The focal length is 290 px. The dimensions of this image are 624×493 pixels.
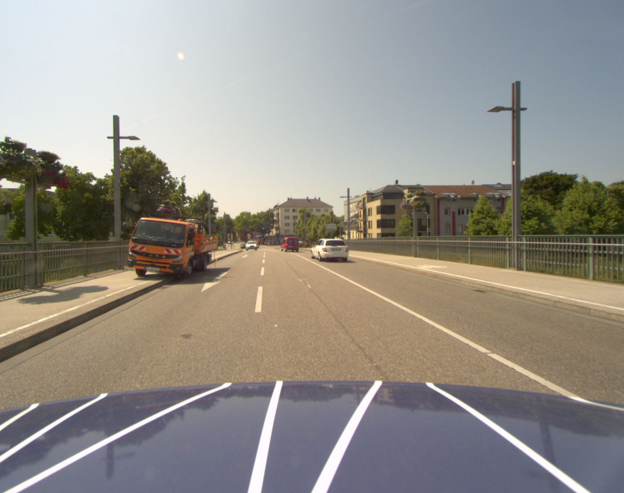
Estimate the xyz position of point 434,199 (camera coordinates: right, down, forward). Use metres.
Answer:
(23.11, -9.16, 59.19)

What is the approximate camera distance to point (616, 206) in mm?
44149

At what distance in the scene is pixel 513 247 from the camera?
11.8 meters

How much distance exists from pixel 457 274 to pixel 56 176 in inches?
562

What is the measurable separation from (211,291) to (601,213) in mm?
44989

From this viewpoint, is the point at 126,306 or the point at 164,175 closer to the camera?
the point at 126,306

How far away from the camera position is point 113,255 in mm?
11991

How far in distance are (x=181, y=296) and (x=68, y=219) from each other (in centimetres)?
4164

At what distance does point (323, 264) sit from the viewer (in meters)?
17.8

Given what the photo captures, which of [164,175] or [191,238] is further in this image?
[164,175]

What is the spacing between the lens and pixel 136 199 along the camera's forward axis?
37175 mm

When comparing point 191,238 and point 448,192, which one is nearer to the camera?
point 191,238

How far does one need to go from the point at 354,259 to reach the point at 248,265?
24.8ft

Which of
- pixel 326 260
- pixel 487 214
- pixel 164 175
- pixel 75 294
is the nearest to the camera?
pixel 75 294

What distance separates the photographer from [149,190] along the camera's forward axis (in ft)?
128

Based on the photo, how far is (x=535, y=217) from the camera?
121 feet

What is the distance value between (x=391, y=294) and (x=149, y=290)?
23.1ft

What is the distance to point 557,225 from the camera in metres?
39.5

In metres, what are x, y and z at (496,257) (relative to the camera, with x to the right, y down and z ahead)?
(7.38, 0.41, 12.85)

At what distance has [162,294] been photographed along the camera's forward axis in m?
8.36

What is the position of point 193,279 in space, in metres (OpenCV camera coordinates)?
(-4.90, 1.34, 11.53)

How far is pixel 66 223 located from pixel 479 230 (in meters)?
59.8

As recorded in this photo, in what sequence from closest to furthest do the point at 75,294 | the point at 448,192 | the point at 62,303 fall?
the point at 62,303 → the point at 75,294 → the point at 448,192
